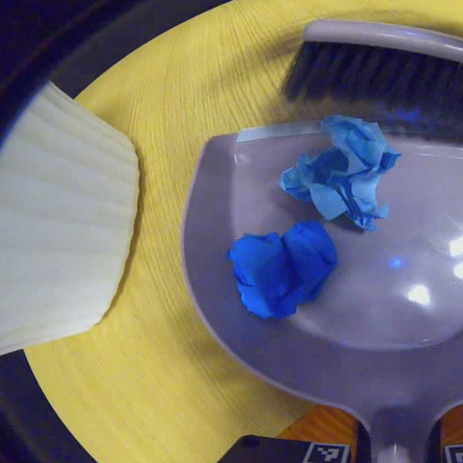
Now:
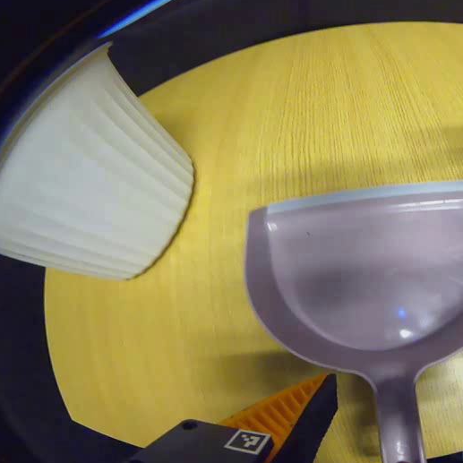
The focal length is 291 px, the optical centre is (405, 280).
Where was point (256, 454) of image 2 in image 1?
on the gripper
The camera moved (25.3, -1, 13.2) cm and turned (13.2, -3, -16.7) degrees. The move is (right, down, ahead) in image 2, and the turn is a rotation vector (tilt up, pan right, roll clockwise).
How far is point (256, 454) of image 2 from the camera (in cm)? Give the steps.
Match in image 1: it moves with the camera, so can't triangulate
Estimated depth: about 6.2 cm
